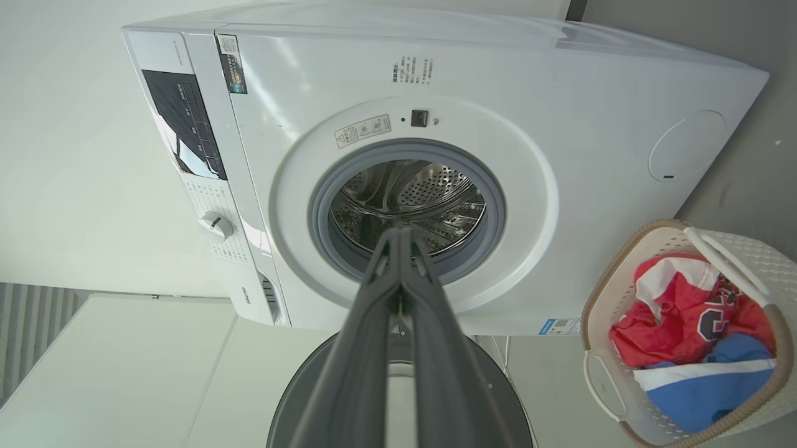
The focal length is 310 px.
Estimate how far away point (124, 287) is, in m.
1.61
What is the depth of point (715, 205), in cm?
46.4
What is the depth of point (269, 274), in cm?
60.8
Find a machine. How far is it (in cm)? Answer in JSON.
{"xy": [560, 124], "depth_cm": 40.6}
